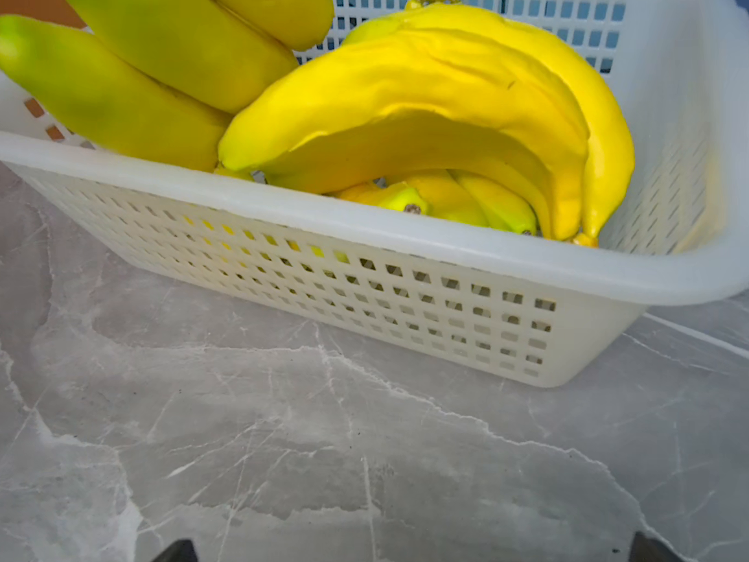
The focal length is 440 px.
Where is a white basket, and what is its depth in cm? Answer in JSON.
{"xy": [517, 306], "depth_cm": 14.8}
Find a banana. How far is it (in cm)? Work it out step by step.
Pixel: (98, 95)
Edge pixels: (80, 133), (122, 61)
Size in pixels = sqrt((122 - 80)**2 + (133 - 61)**2) = 83 px
Actual size ~ 2.8 cm
Distance = focal length * actual size / size in pixels = 440 * 2.8 / 83 = 14.8 cm
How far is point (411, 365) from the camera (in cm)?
22.3
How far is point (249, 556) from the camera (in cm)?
17.1
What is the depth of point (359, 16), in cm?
33.8
